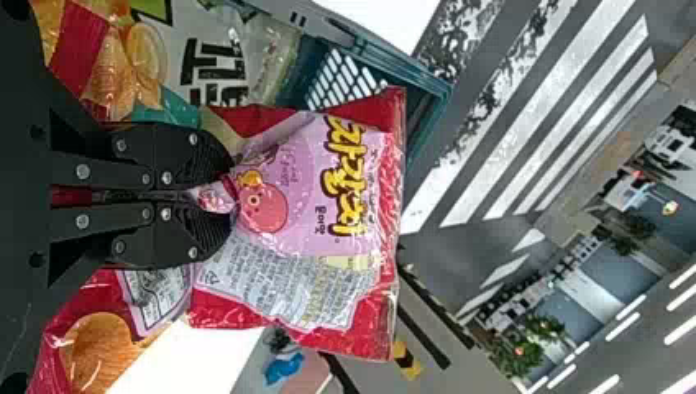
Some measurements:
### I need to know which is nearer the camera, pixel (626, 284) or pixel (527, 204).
pixel (527, 204)

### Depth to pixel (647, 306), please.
about 9.9m

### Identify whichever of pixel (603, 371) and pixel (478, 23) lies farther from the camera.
pixel (603, 371)

